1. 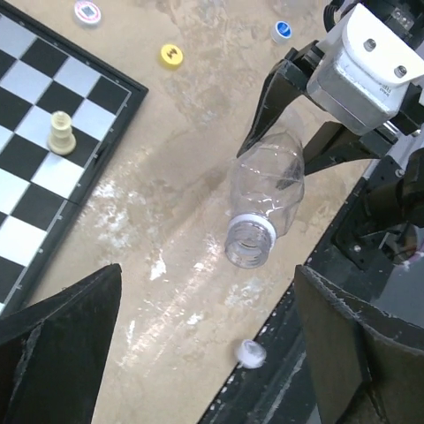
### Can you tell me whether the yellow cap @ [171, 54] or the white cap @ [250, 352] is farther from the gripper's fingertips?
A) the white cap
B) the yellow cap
B

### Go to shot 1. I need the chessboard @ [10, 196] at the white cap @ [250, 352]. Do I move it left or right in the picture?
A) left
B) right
B

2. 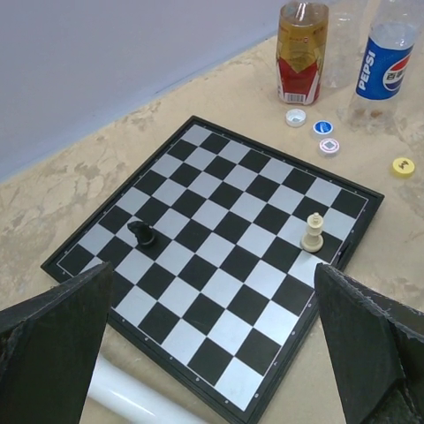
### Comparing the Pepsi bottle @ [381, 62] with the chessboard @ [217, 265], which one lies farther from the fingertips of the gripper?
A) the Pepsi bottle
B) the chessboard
A

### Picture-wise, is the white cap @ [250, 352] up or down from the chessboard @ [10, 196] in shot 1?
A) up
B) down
B

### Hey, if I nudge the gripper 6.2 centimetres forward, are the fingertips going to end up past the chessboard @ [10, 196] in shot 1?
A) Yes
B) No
B

